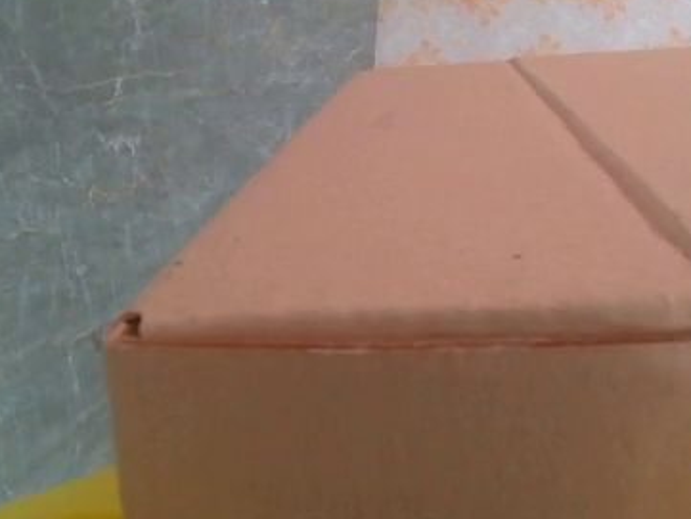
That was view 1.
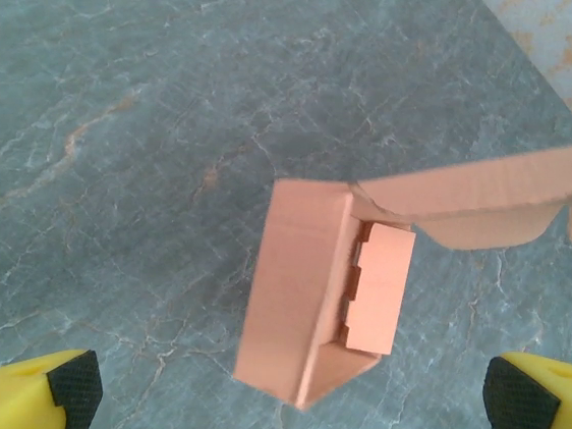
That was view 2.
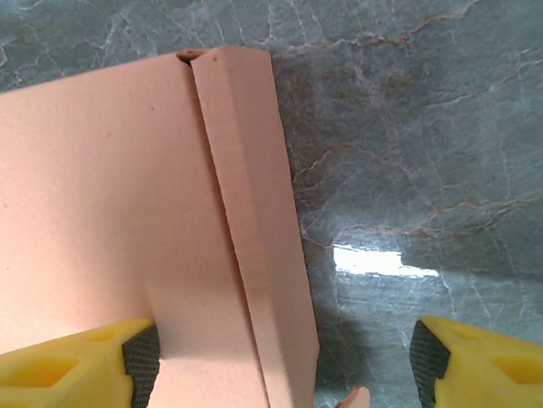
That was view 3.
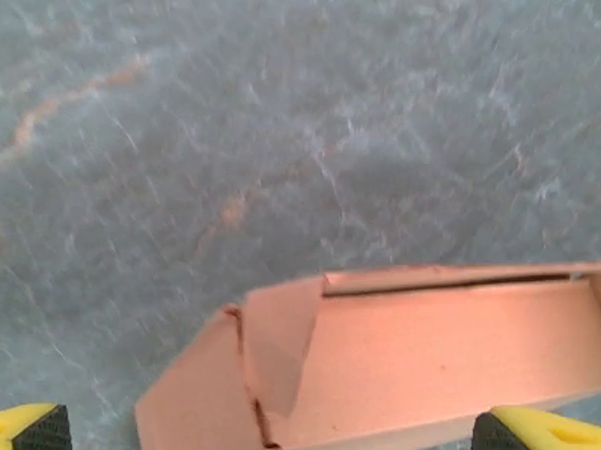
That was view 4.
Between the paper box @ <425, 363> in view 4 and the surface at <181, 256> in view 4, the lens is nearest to the paper box @ <425, 363> in view 4.
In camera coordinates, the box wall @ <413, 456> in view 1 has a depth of 5.0 cm.
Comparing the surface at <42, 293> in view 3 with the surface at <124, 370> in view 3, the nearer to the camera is the surface at <124, 370> in view 3.
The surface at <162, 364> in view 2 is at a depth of 27.9 cm.
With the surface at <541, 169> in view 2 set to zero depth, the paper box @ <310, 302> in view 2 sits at 3.0 cm.
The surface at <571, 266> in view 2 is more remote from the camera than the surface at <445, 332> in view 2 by 9.2 cm.
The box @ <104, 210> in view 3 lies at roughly 8.7 cm from the camera.
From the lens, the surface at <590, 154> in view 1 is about 7.7 cm away.
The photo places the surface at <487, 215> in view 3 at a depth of 9.8 cm.
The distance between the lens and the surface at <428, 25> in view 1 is 76.7 cm.
